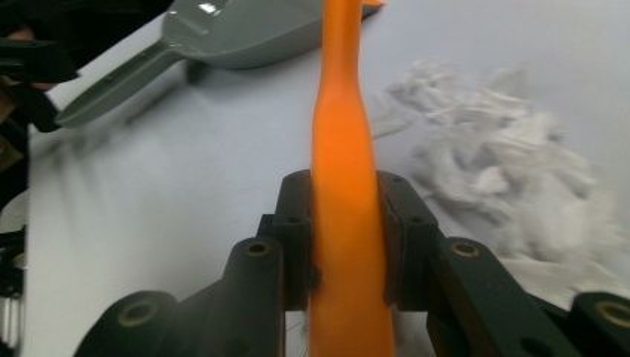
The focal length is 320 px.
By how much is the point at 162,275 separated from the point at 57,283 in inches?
3.52

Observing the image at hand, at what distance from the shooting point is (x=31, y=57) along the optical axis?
177 mm

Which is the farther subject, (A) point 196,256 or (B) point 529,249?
(A) point 196,256

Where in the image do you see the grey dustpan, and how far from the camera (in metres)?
(238,29), 0.300 metres

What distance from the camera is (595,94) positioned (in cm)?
15.8

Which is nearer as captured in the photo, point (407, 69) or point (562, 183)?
point (562, 183)

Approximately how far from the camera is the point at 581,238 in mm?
129

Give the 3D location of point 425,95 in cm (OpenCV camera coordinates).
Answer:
(6.6, -4.9, 19.2)

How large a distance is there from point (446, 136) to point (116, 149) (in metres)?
0.26

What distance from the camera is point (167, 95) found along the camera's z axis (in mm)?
288

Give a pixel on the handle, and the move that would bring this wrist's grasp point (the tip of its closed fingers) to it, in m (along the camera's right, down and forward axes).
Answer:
(342, 134), offset (-0.001, -0.019, -0.017)

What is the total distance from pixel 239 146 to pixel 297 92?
5.6 cm

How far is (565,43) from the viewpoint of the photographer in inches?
7.03

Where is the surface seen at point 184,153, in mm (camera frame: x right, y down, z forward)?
(-96, -18, 239)

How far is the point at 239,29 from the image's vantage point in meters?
0.30

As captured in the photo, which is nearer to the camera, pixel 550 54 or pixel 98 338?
pixel 98 338

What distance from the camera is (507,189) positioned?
14.9 centimetres

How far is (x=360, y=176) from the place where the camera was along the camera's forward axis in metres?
0.09

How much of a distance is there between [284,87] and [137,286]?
16.4 cm
